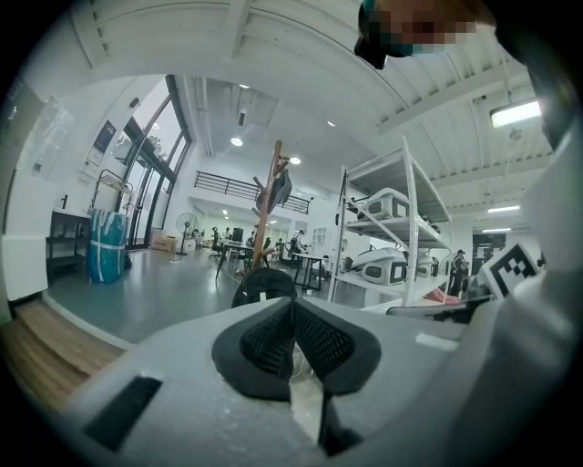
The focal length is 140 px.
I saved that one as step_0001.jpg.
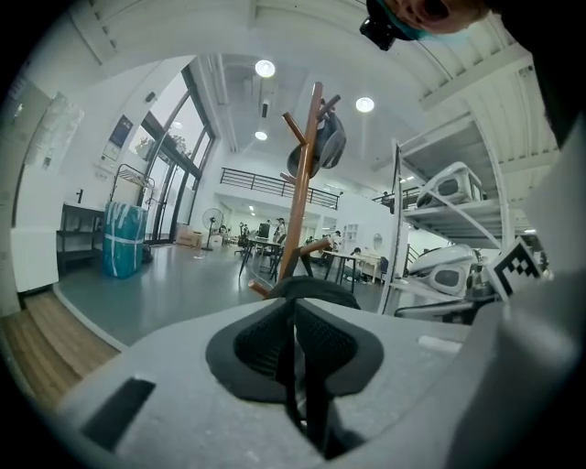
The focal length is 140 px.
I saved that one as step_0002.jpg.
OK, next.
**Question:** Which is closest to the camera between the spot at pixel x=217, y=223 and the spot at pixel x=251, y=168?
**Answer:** the spot at pixel x=217, y=223

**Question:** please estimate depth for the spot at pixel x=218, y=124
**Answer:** roughly 375 cm

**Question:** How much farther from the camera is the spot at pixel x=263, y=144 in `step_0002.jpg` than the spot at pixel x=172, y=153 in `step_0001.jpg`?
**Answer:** 185 cm

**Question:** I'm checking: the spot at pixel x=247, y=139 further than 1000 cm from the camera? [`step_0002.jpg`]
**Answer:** no

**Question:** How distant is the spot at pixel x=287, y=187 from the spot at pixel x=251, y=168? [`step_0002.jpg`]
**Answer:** roughly 179 cm

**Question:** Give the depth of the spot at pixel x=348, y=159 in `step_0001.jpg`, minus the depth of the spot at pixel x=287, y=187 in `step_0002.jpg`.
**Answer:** -103 cm

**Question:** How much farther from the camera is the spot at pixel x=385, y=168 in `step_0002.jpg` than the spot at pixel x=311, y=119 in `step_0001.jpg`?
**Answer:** 140 cm

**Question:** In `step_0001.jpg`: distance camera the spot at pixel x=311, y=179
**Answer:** roughly 665 cm

